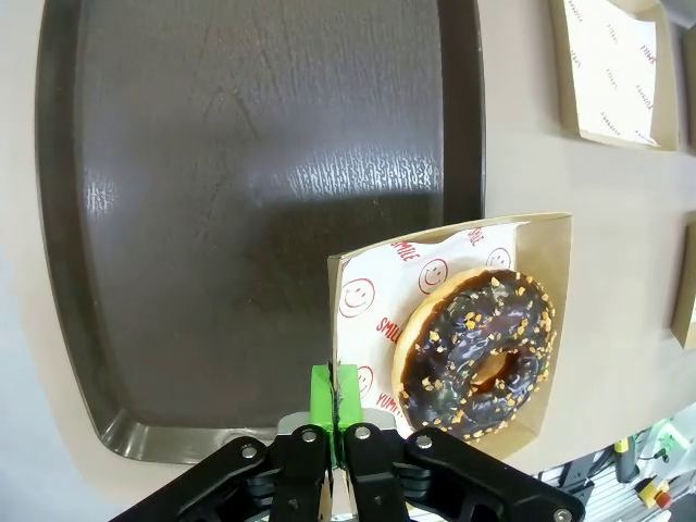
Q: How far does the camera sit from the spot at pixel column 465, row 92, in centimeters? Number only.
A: 22.5
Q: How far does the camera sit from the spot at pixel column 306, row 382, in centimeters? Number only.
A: 27.6
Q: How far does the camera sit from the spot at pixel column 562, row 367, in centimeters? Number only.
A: 31.4
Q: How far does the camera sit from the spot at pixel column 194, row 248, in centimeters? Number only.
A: 24.2
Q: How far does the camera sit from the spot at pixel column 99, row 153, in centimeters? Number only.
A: 21.7
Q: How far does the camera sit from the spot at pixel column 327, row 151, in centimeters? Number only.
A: 23.8
